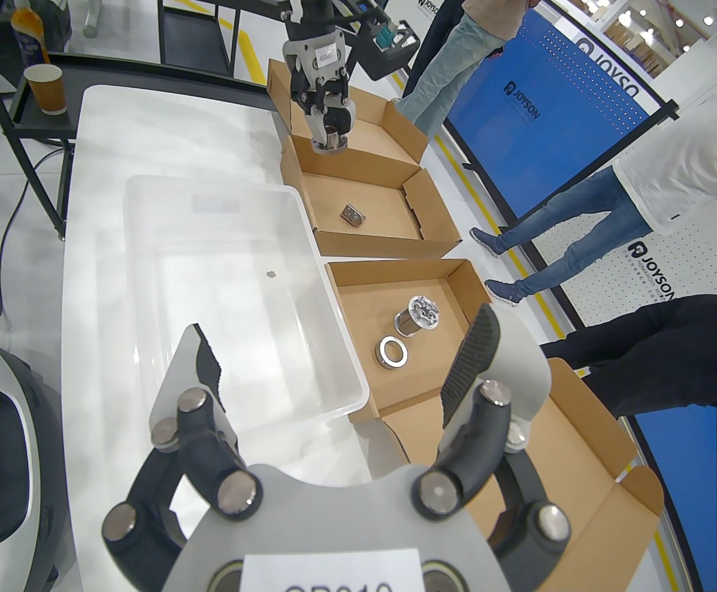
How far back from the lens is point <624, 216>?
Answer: Around 112 cm.
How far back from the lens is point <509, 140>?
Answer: Around 183 cm.
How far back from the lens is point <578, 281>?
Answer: Around 163 cm.
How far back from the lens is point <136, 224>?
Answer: Around 29 cm.
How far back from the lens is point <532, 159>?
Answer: Around 174 cm.
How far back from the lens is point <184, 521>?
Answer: Around 24 cm.
